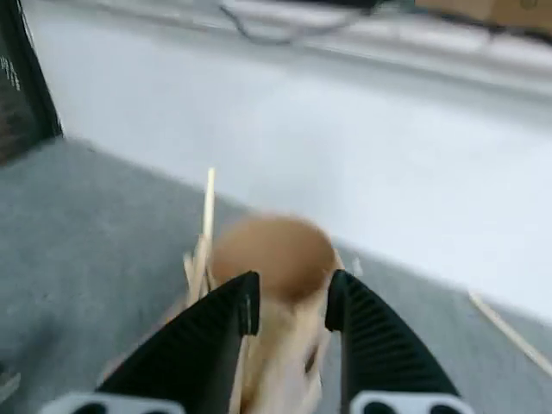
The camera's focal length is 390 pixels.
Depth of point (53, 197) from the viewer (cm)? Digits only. 52.3
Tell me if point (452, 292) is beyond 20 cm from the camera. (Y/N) Y.
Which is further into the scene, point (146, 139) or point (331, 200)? point (146, 139)
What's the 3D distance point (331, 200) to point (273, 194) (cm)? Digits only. 8.0
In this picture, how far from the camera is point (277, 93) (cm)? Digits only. 40.7
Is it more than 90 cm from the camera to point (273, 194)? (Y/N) N.
